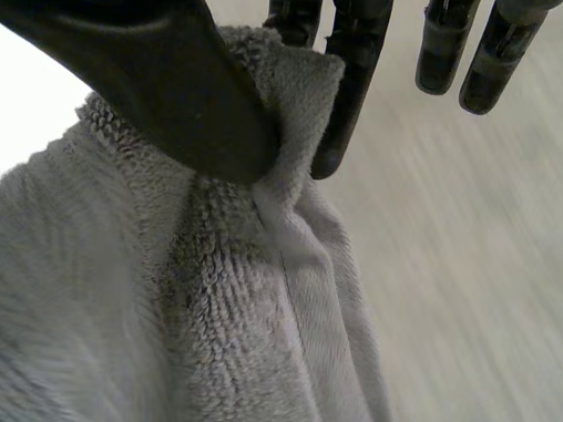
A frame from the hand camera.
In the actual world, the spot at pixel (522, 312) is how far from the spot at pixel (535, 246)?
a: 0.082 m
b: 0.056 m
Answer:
a
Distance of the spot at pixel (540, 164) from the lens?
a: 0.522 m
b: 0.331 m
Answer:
a
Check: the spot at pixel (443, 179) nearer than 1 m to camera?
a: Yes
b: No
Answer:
a
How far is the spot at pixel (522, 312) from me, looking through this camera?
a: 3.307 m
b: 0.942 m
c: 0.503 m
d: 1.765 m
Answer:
c
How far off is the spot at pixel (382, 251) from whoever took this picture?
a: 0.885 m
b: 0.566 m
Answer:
b
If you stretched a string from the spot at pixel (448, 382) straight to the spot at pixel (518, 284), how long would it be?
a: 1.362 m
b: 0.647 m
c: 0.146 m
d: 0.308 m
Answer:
c
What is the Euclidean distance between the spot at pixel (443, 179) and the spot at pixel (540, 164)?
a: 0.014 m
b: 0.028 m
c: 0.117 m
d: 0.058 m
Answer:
c
